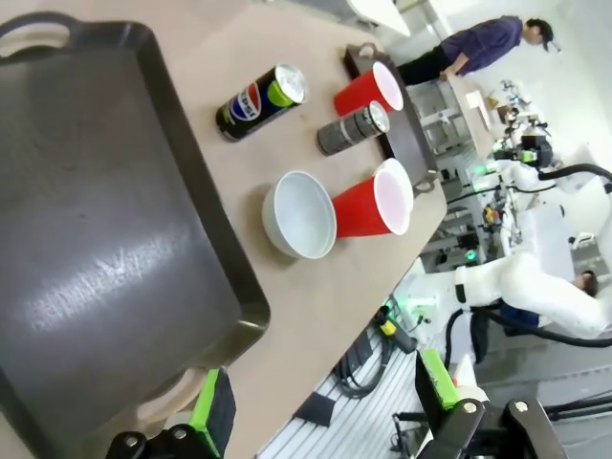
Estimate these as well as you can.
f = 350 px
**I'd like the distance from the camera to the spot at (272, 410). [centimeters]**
41.0 centimeters

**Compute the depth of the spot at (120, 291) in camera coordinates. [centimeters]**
28.3 centimeters

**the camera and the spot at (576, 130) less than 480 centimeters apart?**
Yes

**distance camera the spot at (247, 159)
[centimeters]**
46.6 centimeters

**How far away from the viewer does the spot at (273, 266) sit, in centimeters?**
46.8 centimeters

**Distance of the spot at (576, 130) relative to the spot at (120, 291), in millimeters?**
4467 millimeters

